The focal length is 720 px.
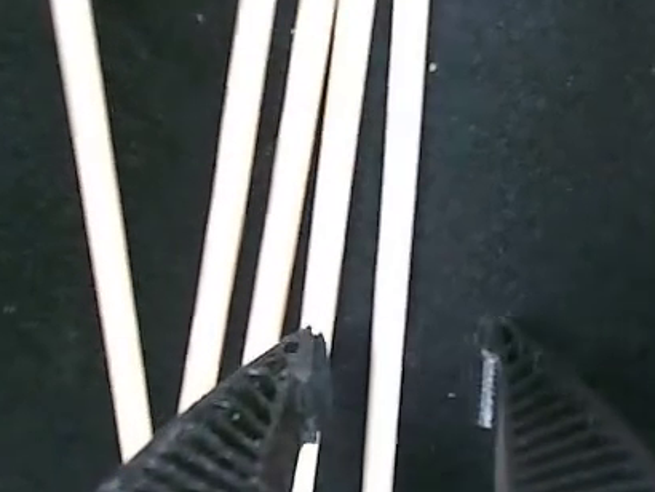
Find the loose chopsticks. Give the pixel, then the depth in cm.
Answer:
[289, 123], 12.9 cm

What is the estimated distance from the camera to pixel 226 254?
0.440ft

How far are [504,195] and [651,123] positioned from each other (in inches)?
1.15

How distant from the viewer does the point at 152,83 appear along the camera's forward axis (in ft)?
0.42

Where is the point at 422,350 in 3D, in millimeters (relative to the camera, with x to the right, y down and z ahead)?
(18, 20, 137)

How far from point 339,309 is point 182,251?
3.0 centimetres

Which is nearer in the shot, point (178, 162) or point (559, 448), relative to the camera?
point (559, 448)

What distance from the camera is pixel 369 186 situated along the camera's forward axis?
131 mm

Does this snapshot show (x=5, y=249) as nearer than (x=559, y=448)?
No

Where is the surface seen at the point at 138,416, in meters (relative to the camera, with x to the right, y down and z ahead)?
(-0.036, 0.032, 0.141)

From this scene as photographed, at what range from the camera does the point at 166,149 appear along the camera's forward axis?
5.16 inches

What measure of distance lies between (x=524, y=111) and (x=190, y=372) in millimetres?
78

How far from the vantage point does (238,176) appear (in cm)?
13.1

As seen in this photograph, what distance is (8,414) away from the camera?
0.14 m

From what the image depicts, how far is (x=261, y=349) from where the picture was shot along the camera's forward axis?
5.41 inches

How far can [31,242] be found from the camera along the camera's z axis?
135 mm

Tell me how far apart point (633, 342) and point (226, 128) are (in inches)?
3.39
